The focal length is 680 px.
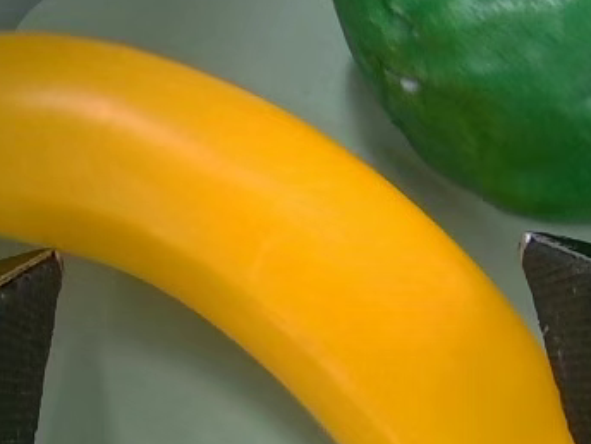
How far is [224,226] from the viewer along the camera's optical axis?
0.318ft

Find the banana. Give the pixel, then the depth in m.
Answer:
[255,229], 0.097 m

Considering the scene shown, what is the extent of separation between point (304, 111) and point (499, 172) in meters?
0.041

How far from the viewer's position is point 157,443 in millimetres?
112

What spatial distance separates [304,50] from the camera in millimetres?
137

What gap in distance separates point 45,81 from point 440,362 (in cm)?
7.0

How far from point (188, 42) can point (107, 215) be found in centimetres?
5.2

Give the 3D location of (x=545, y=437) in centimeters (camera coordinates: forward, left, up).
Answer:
(9.5, -3.4, -2.9)

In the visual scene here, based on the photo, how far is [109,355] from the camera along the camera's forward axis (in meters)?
0.114

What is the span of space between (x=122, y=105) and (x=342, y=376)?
0.050 meters

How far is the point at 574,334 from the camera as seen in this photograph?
0.090 metres

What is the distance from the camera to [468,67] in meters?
0.099

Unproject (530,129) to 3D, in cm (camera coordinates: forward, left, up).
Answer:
(10.1, -3.3, 1.3)

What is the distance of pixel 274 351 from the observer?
9.7 cm

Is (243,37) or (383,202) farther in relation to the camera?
(243,37)

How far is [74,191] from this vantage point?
97mm

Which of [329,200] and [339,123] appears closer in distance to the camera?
[329,200]

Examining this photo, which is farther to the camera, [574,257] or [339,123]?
[339,123]
